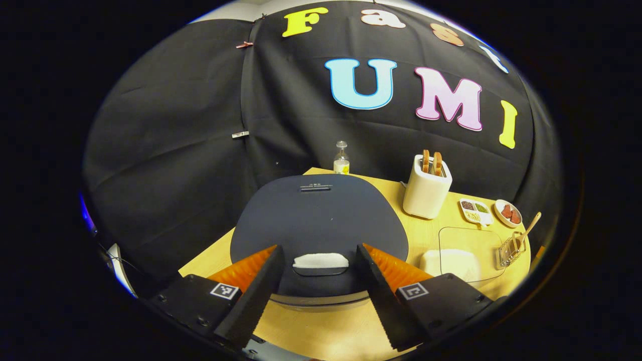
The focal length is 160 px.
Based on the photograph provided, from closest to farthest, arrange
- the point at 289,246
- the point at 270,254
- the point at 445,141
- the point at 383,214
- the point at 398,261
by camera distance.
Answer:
the point at 398,261 → the point at 270,254 → the point at 289,246 → the point at 383,214 → the point at 445,141

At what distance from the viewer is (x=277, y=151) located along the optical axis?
835 mm

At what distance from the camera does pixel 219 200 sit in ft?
2.399

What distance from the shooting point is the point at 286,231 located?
181 mm

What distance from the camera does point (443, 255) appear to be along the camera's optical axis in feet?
0.853

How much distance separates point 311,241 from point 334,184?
0.431 ft

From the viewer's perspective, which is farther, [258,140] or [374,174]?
[258,140]

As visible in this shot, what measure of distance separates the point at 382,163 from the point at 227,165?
0.773m

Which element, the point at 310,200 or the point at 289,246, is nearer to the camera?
the point at 289,246

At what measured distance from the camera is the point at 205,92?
50.6 centimetres

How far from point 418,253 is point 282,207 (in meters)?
0.361

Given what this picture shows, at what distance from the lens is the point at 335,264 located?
0.454 ft

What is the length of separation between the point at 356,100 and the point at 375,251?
2.216 ft

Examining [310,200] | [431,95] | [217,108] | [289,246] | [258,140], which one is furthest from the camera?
[258,140]

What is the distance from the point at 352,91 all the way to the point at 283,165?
1.853 ft

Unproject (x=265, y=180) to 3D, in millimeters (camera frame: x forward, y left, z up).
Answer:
(910, 328, 22)

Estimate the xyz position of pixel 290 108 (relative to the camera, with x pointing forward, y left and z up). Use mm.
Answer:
(705, 148, 425)

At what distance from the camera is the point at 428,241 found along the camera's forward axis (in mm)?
348

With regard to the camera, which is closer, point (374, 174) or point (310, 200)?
point (310, 200)

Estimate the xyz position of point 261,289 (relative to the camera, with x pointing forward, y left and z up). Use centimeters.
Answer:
(7.9, 3.9, -8.0)

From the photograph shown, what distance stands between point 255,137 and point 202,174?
0.370m

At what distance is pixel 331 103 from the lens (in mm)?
636

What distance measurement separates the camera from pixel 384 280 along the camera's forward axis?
0.271 ft
